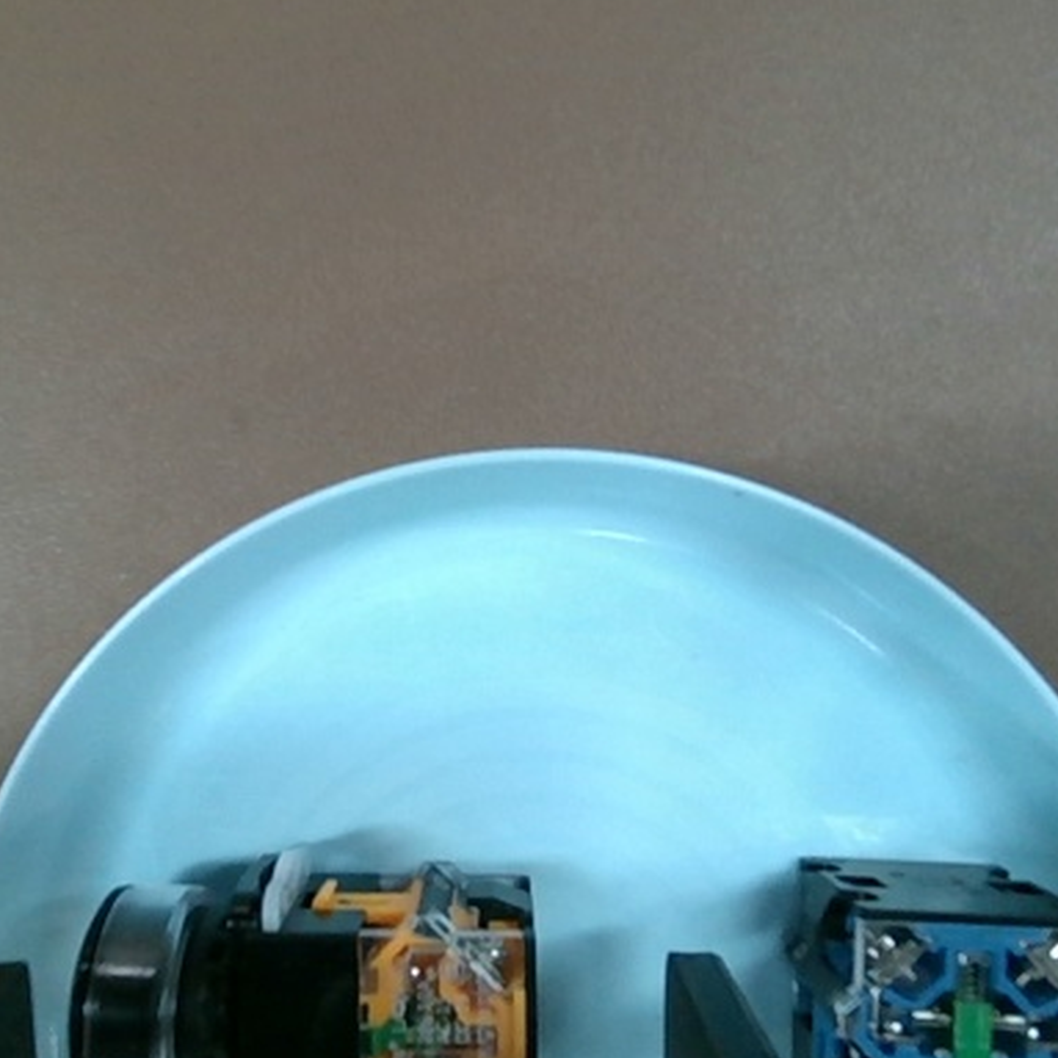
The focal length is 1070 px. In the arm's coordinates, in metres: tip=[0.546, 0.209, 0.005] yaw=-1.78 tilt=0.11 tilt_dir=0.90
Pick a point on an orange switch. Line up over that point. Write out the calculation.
Orange switch: pixel (316, 1004)
Going straight down, the gripper lands at: (355, 980)
Offset right in the image ≈ -0.003 m
Offset up in the image ≈ 0.003 m
Image right, in the arm's axes = (cos(yaw), sin(yaw)) = (cos(-1.78), sin(-1.78)) = (-0.208, -0.978)
Image up, in the arm's axes = (-sin(yaw), cos(yaw)) = (0.978, -0.208)
Move = offset right * image right + offset up * image up = -0.003 * (-0.208, -0.978) + 0.003 * (0.978, -0.208) = (0.004, 0.002) m
Target = tip + move = (0.546, 0.209) + (0.004, 0.002) = (0.550, 0.211) m
Length of the move = sqrt(0.004^2 + 0.002^2) = 0.004 m
Already lined up (within 0.02 m)? 0.004 < 0.02, so yes
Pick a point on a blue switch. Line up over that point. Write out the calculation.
Blue switch: pixel (948, 976)
Going straight down, the gripper lands at: (355, 980)
Offset right in the image ≈ 0.083 m
Offset up in the image ≈ 0.007 m
Image right, in the arm's axes = (cos(yaw), sin(yaw)) = (cos(-1.78), sin(-1.78)) = (-0.208, -0.978)
Image up, in the arm's axes = (-sin(yaw), cos(yaw)) = (0.978, -0.208)
Move = offset right * image right + offset up * image up = 0.083 * (-0.208, -0.978) + 0.007 * (0.978, -0.208) = (-0.010, -0.083) m
Target = tip + move = (0.546, 0.209) + (-0.010, -0.083) = (0.536, 0.126) m
Length of the move = sqrt((-0.010)^2 + (-0.083)^2) = 0.084 m
Already lined up (within 0.02 m)? 0.084 >= 0.02, so no
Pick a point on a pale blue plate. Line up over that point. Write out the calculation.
Pale blue plate: pixel (581, 645)
Going straight down, the gripper lands at: (355, 980)
Offset right in the image ≈ 0.035 m
Offset up in the image ≈ 0.050 m
Image right, in the arm's axes = (cos(yaw), sin(yaw)) = (cos(-1.78), sin(-1.78)) = (-0.208, -0.978)
Image up, in the arm's axes = (-sin(yaw), cos(yaw)) = (0.978, -0.208)
Move = offset right * image right + offset up * image up = 0.035 * (-0.208, -0.978) + 0.050 * (0.978, -0.208) = (0.042, -0.045) m
Target = tip + move = (0.546, 0.209) + (0.042, -0.045) = (0.588, 0.164) m
Length of the move = sqrt(0.042^2 + (-0.045)^2) = 0.062 m
Already lined up (within 0.02 m)? 0.062 >= 0.02, so no
